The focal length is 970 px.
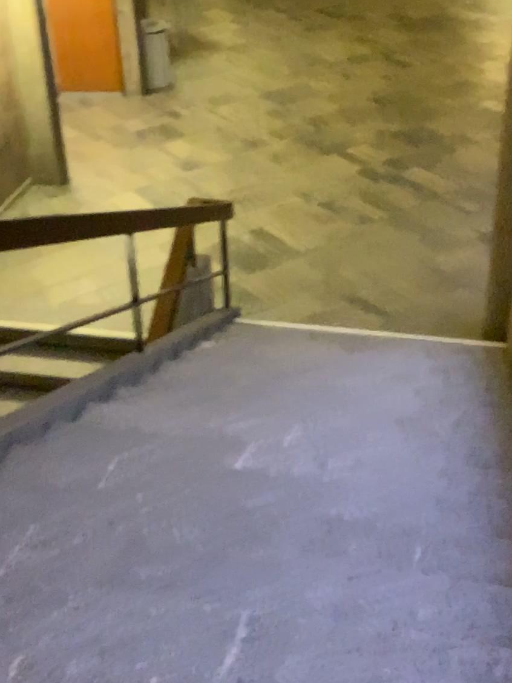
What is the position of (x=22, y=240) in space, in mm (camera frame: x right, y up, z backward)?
(-779, 339, -3271)

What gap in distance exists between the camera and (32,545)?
2770 millimetres

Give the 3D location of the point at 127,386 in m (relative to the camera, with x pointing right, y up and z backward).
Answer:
(-0.60, -0.20, -4.64)

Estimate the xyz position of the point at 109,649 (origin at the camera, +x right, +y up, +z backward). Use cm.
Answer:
(-32, -67, -225)

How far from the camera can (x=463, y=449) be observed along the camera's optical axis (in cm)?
390

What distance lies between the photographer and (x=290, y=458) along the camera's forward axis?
146 inches

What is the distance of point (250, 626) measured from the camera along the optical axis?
239cm

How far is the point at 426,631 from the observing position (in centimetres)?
240

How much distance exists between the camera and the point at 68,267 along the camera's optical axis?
415cm

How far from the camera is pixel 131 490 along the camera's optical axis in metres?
3.27

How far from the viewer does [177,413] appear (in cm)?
426

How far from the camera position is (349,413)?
14.4 feet
